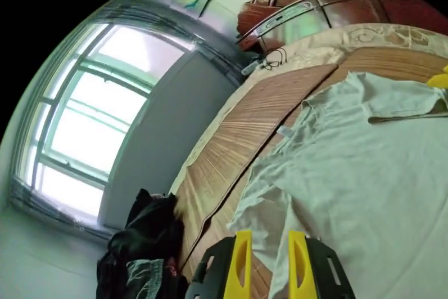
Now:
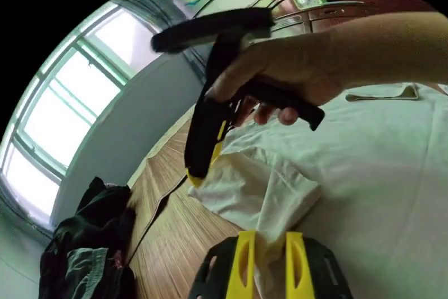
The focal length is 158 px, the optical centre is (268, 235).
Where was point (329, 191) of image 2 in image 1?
[335, 247]
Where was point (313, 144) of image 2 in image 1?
[330, 188]
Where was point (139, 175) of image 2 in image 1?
[181, 183]
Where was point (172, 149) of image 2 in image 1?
[208, 161]
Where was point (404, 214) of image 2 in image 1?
[393, 280]
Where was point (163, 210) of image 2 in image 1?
[207, 230]
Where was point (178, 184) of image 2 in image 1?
[218, 207]
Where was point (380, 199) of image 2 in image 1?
[375, 262]
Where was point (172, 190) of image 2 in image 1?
[214, 212]
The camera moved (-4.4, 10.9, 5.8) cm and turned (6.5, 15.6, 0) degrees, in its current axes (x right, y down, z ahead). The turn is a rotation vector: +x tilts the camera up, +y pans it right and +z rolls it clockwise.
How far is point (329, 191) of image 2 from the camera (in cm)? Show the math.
In image 1: (335, 247)
Lens distortion: small
With the camera's turn undone = (335, 247) rotated by (-6.5, -15.6, 0) degrees = (289, 264)
Parallax in y = 264 - 191 = 73 px
Pixels from centre = 264 - 235 = 29 px
Depth = (focal length * move down - pixels from centre * move ahead) / parallax = (158 * 10.9 - 29 * 5.8) / 73 = (1722.2 - 168.2) / 73 = 1554 / 73 = 21.3 cm
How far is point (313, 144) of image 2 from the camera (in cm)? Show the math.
In image 1: (330, 188)
Lens distortion: too large to triangulate
Estimated depth: about 24.9 cm
